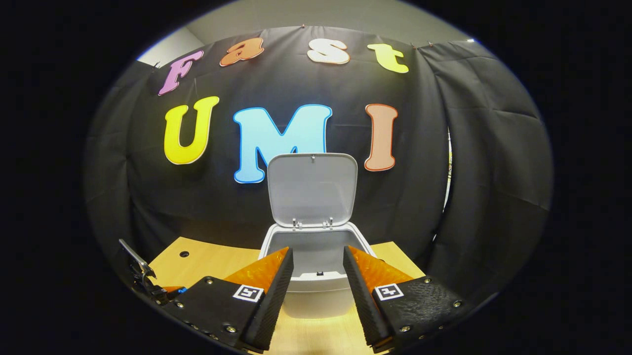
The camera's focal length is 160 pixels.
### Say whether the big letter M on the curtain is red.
No, it's blue.

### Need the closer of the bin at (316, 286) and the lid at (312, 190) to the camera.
That would be the bin.

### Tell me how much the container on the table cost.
I can't tell its price from the photo.

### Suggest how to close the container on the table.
Push its lid gently forward and down.

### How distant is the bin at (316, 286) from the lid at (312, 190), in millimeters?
Somewhere around 219 millimetres.

